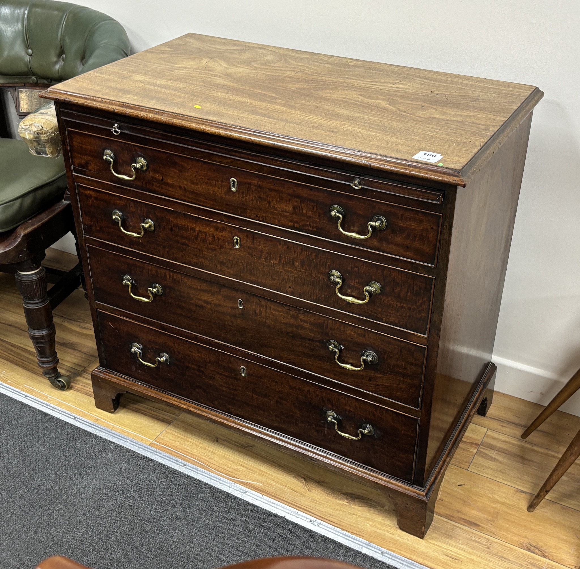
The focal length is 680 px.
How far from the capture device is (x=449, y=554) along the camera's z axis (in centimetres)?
162

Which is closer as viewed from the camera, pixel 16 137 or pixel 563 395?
pixel 563 395

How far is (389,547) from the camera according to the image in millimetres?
1639

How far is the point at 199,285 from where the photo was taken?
5.38 ft

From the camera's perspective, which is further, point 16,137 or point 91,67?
point 16,137

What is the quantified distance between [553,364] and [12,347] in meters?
1.74

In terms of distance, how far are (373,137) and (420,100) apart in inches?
9.8

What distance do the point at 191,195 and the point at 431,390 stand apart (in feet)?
2.22

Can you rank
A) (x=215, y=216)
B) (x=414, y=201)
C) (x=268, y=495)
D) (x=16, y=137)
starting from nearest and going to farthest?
(x=414, y=201)
(x=215, y=216)
(x=268, y=495)
(x=16, y=137)

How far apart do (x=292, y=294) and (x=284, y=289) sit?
0.02 metres

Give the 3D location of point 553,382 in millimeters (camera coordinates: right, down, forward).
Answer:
(790, 295, 2025)

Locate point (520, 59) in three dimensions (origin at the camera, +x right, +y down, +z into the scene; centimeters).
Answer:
(57, -55, 166)

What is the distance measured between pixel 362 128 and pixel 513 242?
2.49ft

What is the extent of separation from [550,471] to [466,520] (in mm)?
307

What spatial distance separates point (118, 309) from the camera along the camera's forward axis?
1.82 meters

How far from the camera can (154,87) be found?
59.9 inches

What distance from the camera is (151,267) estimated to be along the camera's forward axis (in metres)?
1.69

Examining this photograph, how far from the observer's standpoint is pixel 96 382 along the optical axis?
6.51 feet

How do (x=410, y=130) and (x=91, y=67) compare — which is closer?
(x=410, y=130)

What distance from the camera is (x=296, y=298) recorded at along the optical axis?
150 centimetres

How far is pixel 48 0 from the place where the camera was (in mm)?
2131

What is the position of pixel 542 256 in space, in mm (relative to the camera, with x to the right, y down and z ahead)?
(700, -78, 1871)

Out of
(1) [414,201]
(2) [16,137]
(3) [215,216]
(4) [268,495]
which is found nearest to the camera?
(1) [414,201]
